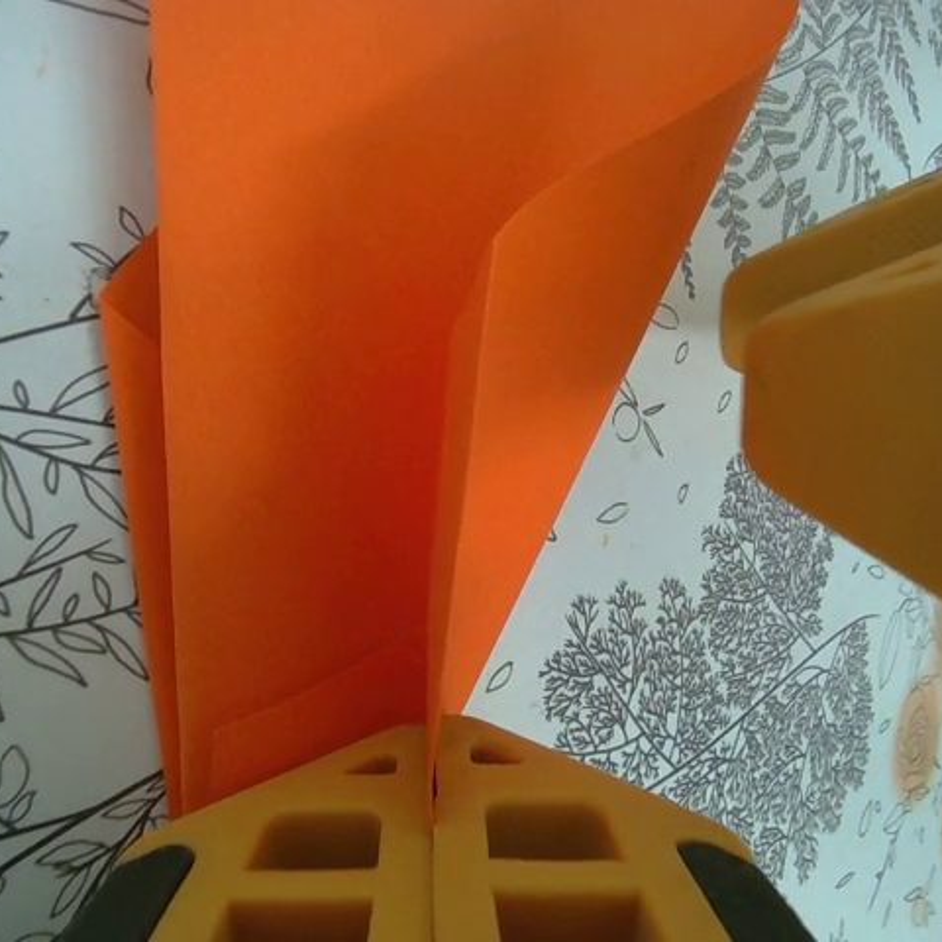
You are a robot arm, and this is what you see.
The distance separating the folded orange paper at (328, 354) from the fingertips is 5cm.
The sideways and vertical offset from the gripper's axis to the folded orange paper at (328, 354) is 1cm left and 5cm up.
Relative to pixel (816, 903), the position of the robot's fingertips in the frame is higher.
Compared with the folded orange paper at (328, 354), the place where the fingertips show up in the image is lower.
